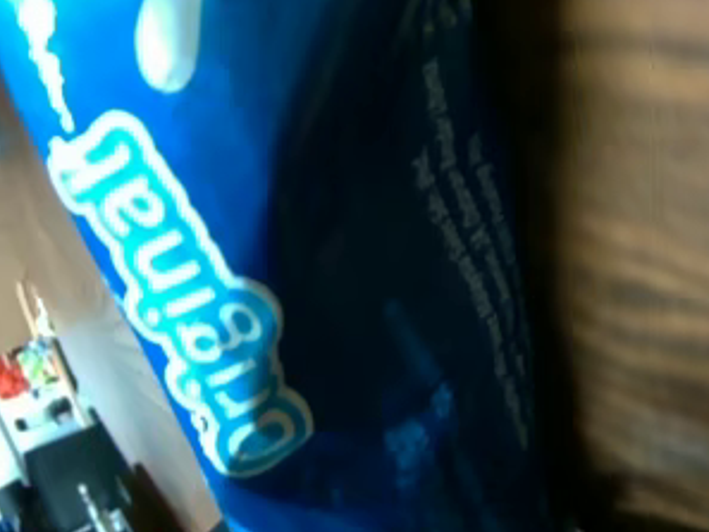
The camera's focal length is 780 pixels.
how far away is pixel [576, 442] from the camera in this shot
=> Roughly 0.087 meters
Depth estimate for pixel [500, 237], please.
=> Roughly 0.076 meters
I'm checking: pixel [29, 337] further than 0.5 meters from the camera?
=> Yep
Is pixel [502, 184] more distant from the camera than 0.04 meters?
=> Yep
Depth estimate for pixel [485, 316], please.
=> Roughly 0.076 meters
How distant is pixel [352, 392] from pixel [29, 337]?
=> Roughly 1.106 meters
what is distance of pixel [335, 430] to the camera
=> Roughly 0.074 meters
